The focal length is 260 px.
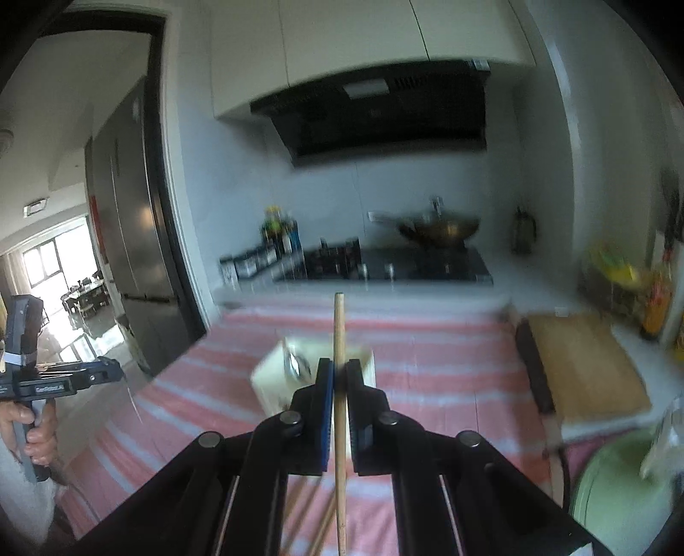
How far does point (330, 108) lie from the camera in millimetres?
871

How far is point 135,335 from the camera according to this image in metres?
1.435

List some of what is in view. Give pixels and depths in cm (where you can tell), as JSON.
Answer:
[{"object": "spoon bowl", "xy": [295, 364], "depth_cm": 43.0}, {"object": "cream holder", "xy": [273, 385]}, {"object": "wooden cutting board", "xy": [586, 364]}, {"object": "single wooden chopstick", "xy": [339, 334]}]

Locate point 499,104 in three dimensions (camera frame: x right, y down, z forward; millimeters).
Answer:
(721, -853, 768)

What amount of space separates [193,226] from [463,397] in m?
0.991

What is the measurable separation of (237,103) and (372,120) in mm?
556

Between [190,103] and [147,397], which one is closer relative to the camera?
[147,397]

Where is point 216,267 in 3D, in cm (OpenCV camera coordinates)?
(-49.2, -11.5, 98.7)

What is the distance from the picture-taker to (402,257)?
101.1 centimetres

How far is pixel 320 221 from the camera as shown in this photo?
131.6 centimetres

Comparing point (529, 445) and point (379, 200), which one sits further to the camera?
point (379, 200)

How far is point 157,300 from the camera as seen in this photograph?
42.31 inches

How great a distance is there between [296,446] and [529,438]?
16.09 inches

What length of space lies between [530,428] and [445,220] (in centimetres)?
66.1

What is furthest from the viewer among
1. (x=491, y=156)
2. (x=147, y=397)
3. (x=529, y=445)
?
(x=491, y=156)

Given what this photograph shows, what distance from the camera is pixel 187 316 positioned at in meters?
0.997

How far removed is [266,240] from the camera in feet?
4.102

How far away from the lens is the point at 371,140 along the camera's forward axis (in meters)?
0.958
